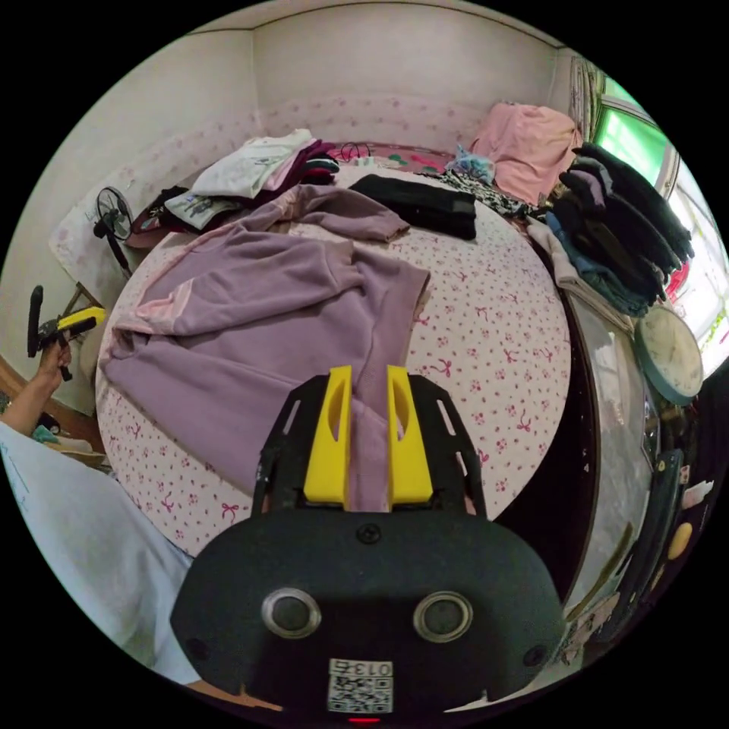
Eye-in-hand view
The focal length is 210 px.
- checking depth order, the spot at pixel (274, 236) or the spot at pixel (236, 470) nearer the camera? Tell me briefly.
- That would be the spot at pixel (236, 470).
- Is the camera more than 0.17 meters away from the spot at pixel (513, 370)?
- Yes.
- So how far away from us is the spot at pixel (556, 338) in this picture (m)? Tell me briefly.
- The camera is 0.316 meters from the spot at pixel (556, 338).
